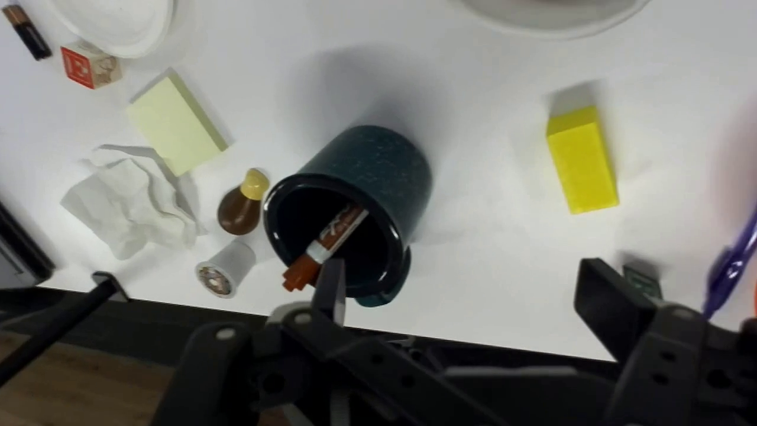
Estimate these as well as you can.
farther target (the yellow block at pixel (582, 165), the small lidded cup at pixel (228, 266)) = the small lidded cup
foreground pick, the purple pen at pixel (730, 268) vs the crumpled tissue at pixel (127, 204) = the purple pen
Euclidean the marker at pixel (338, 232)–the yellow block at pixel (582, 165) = 6.5 inches
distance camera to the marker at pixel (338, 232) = 12.0 inches
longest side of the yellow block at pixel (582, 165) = 2.5 inches
